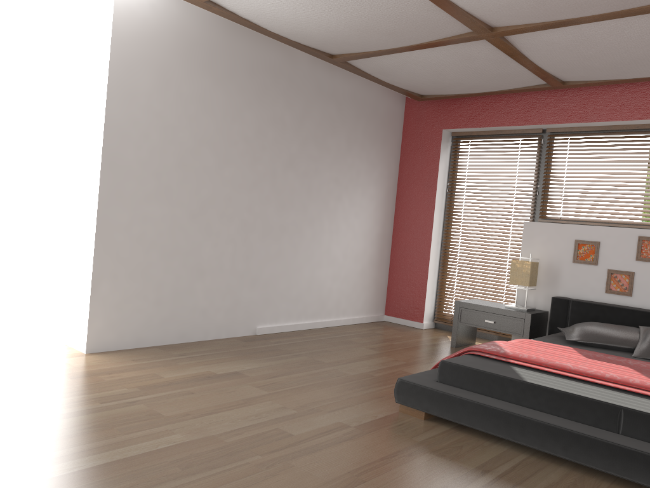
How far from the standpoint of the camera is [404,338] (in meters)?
5.32

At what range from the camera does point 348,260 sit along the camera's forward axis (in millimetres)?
5696

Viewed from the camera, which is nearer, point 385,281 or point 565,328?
point 565,328

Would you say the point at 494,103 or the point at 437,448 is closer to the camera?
the point at 437,448

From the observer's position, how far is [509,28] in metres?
3.65

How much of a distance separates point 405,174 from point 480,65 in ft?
6.21

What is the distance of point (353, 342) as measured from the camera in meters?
4.88

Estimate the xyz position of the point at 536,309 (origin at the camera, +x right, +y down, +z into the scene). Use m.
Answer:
(1.87, 0.58, 4.98)

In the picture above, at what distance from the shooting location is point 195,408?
2.86 metres

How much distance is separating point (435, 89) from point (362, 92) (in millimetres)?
764

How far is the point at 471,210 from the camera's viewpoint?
5.81 metres

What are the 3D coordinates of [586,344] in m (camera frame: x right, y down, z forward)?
(1.85, 0.71, 3.99)

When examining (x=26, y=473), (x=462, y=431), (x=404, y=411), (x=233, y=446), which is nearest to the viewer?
(x=26, y=473)

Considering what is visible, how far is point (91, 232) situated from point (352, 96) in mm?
2889

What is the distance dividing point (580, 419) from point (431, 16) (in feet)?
8.15

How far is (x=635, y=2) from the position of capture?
3087 mm

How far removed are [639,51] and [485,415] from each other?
8.68 ft

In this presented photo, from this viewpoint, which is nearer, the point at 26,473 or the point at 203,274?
the point at 26,473

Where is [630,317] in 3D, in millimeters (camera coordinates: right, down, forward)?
(2383, 572, 4389)

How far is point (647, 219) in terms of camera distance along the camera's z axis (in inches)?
187

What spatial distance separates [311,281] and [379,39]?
2.29 meters

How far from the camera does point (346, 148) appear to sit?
551 cm

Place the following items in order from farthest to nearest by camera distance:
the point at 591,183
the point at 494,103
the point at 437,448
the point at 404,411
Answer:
the point at 494,103
the point at 591,183
the point at 404,411
the point at 437,448
